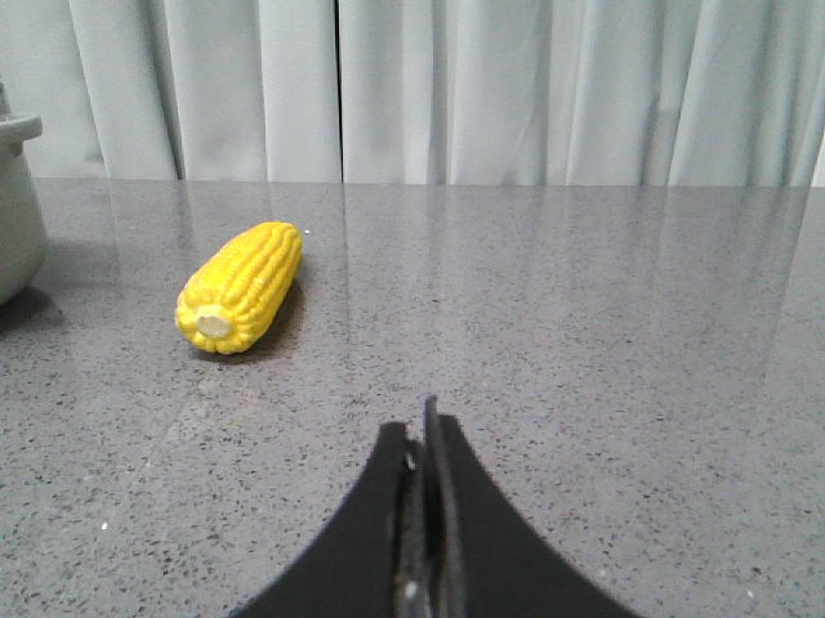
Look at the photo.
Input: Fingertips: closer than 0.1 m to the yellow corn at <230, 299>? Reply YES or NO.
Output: NO
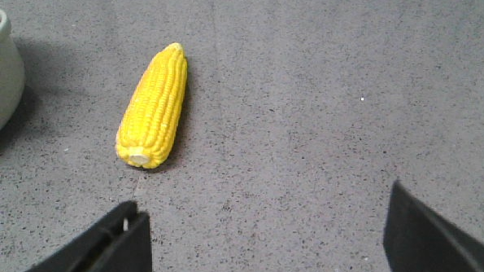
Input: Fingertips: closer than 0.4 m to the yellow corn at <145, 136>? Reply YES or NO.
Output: YES
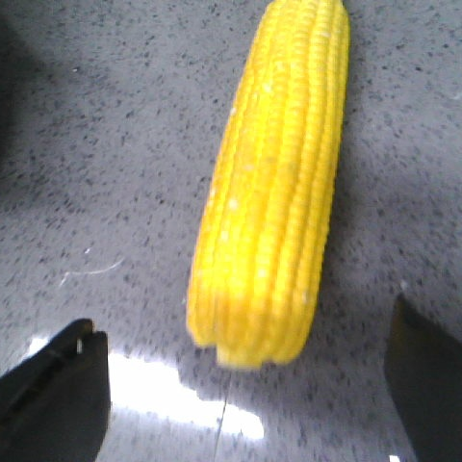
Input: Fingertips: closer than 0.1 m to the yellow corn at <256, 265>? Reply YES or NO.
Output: YES
